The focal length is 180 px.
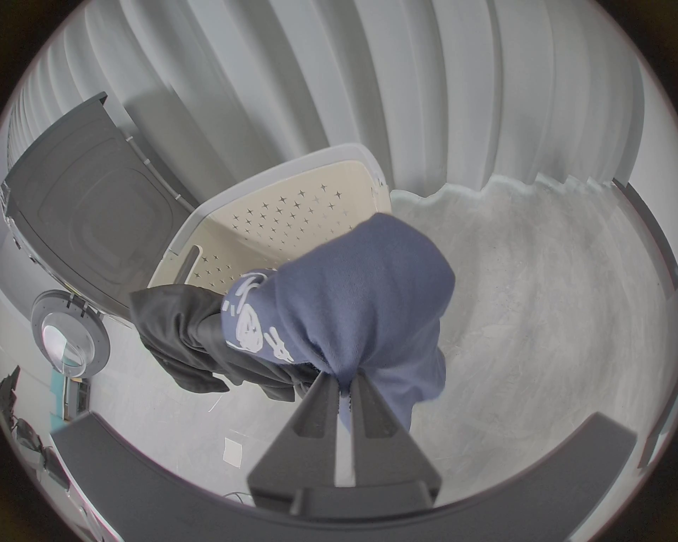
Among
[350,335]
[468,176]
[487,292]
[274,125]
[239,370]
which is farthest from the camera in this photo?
[468,176]

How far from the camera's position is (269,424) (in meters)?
0.364

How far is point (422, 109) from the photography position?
363mm

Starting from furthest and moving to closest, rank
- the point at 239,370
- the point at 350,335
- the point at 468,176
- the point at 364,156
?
the point at 468,176 → the point at 364,156 → the point at 239,370 → the point at 350,335

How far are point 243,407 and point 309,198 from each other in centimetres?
56.5

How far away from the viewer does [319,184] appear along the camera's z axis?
0.285 m

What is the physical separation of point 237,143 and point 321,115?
0.896 feet

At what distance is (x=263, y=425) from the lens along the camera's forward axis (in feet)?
1.197

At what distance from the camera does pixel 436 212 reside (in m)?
0.581

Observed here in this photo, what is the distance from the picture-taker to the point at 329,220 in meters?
0.349

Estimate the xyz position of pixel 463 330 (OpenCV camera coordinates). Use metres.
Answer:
(0.285, 0.138, 0.358)

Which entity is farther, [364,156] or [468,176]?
[468,176]

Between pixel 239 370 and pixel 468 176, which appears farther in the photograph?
pixel 468 176

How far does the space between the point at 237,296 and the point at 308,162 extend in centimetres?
24.3

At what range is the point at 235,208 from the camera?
32.8 cm

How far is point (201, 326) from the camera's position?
16.4 cm

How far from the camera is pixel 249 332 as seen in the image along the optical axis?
0.092 metres

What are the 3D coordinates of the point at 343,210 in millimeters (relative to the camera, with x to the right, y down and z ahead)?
(7, -109, 326)

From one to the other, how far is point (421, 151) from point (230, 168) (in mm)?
606

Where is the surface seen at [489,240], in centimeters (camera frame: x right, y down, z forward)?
(45.7, -9.2, 45.6)

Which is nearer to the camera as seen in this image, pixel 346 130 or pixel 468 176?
pixel 346 130

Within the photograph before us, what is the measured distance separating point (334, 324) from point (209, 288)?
374 millimetres

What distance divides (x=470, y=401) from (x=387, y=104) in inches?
30.22
